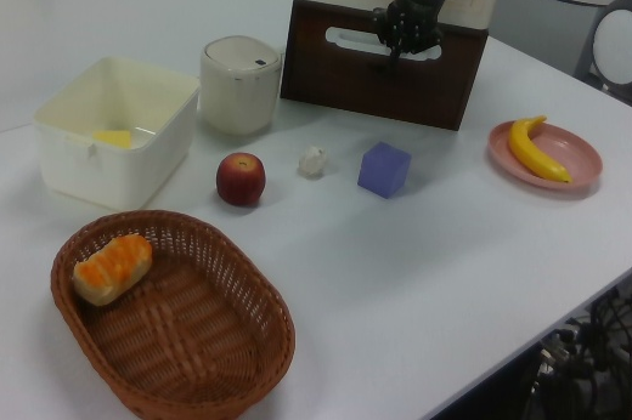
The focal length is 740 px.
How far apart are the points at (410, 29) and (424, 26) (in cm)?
2.5
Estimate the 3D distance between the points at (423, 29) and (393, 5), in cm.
6.6
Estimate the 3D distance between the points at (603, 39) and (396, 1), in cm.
53.7
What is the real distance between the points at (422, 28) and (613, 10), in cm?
54.1
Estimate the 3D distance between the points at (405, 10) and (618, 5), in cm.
51.5
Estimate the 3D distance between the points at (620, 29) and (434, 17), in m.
0.539
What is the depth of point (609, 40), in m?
0.673
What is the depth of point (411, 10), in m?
1.176
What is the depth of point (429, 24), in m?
1.214
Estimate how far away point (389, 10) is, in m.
1.219
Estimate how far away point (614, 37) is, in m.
0.667
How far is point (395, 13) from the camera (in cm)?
121.9
